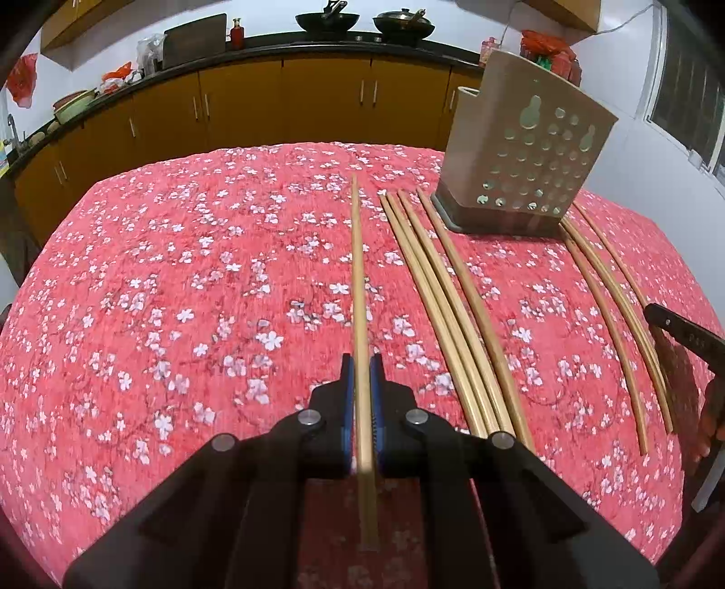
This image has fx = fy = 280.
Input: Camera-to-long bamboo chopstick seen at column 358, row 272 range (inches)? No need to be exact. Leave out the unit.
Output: 6
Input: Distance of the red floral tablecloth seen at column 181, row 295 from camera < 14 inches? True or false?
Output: True
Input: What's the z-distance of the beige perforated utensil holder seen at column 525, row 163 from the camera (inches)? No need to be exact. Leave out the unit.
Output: 6
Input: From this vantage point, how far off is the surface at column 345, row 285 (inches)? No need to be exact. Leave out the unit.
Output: 6
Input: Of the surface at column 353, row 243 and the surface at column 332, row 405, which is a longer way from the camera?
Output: surface at column 353, row 243
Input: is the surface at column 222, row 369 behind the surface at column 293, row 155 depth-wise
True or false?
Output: False
